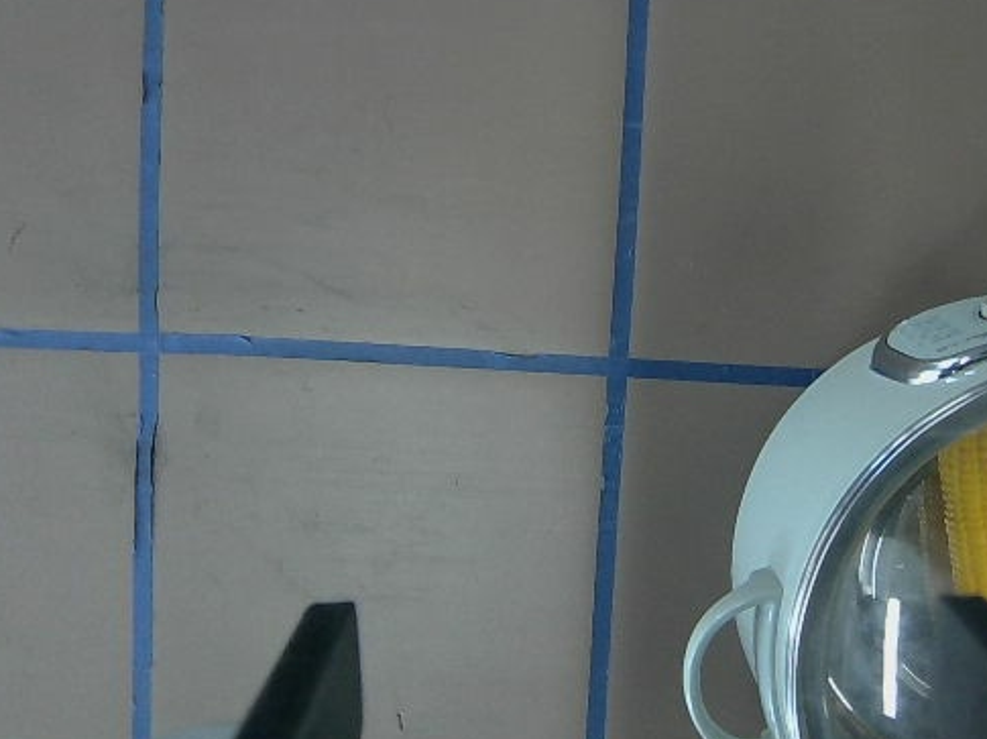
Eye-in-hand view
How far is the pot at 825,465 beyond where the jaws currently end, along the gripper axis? 20.9cm.
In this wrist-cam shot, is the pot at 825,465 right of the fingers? Yes.
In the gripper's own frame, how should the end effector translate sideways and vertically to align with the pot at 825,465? Right by 9.0cm and down by 3.7cm.
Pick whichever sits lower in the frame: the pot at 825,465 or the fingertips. The fingertips.
